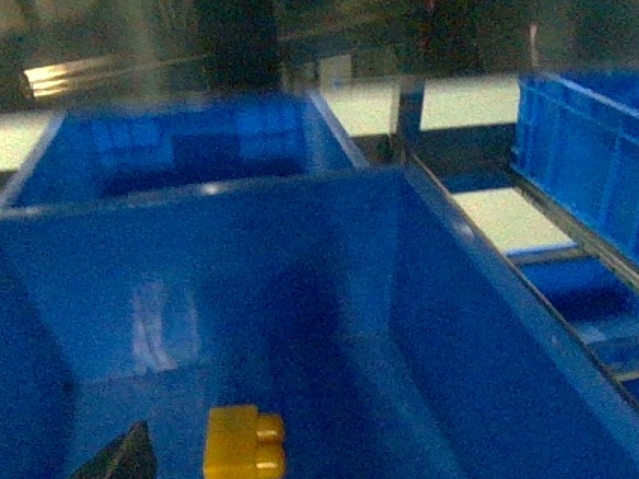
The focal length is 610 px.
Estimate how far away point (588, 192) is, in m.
0.827
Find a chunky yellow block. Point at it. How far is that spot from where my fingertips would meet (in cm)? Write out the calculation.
Where the fingertips would meet: pixel (397, 456), depth: about 10.0 cm
Chunky yellow block: pixel (243, 449), depth: about 46.6 cm
Forward = object depth - fingertip depth = 46.6 - 10.0 = 36.6 cm
Right of the fingertips: about -8.6 cm
Down from the fingertips: about 7.8 cm
Straight-line distance = sqrt(forward^2 + right^2 + down^2) = sqrt(36.6^2 + (-8.6)^2 + 7.8^2) = 38.4 cm
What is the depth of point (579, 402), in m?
0.315
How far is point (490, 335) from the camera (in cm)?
40.9
